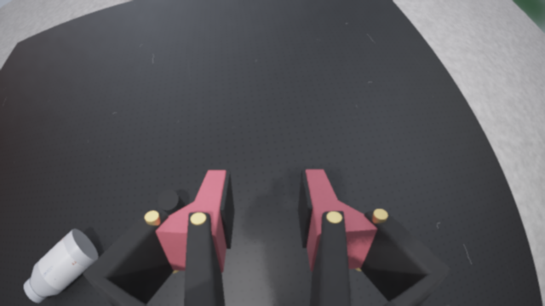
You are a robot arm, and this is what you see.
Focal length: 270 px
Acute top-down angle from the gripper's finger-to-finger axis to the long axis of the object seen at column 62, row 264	43°
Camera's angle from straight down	30°
